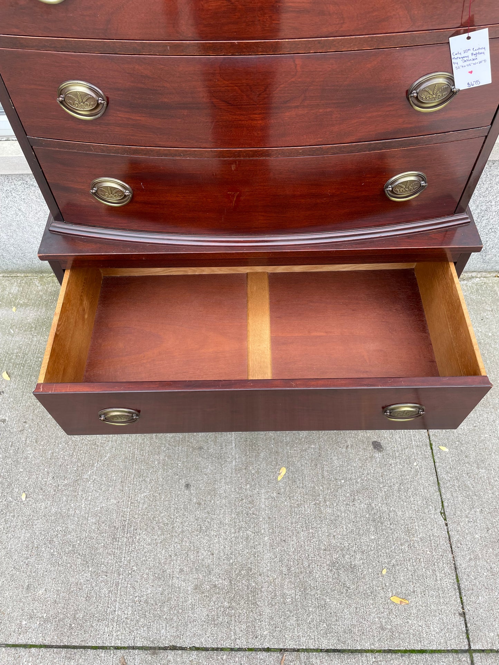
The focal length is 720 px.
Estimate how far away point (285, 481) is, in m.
1.57
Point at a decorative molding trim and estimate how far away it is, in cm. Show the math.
Pixel: (262, 239)
Opposite edges: (56, 233), (468, 219)
Apparent span = √((468 − 56)² + (233 − 219)²) = 412 px
Actual span ≈ 78.5 cm
Depth = focal length × actual span / apparent span = 720 × 78.5 / 412 = 137.2 cm
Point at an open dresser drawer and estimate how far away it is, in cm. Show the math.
Pixel: (260, 348)
Opposite edges: (47, 352), (476, 345)
Apparent span = √((476 − 47)² + (352 − 345)²) = 429 px
Actual span ≈ 88.5 cm
Depth = focal length × actual span / apparent span = 720 × 88.5 / 429 = 148.5 cm
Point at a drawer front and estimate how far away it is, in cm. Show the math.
Pixel: (261, 406)
Opposite edges: (45, 406), (487, 390)
Apparent span = √((487 − 45)² + (406 − 390)²) = 442 px
Actual span ≈ 78.8 cm
Depth = focal length × actual span / apparent span = 720 × 78.8 / 442 = 128.4 cm
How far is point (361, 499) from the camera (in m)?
1.55
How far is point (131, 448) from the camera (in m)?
1.63
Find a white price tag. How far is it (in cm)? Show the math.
Pixel: (471, 59)
Opposite edges: (470, 87), (471, 32)
Apparent span = √((471 − 470)² + (87 − 32)²) = 55 px
Actual span ≈ 8.3 cm
Depth = focal length × actual span / apparent span = 720 × 8.3 / 55 = 108.7 cm
